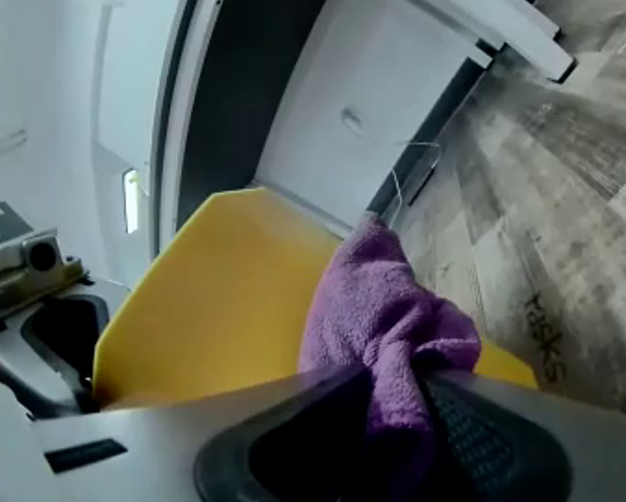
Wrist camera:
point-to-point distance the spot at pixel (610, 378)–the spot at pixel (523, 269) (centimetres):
17.6
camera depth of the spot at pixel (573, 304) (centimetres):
18.4
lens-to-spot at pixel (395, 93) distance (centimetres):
107.6
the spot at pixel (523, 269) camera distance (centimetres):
27.5
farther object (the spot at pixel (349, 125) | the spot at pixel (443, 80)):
spot at pixel (349, 125)
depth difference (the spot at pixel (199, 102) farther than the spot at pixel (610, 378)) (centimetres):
60.3
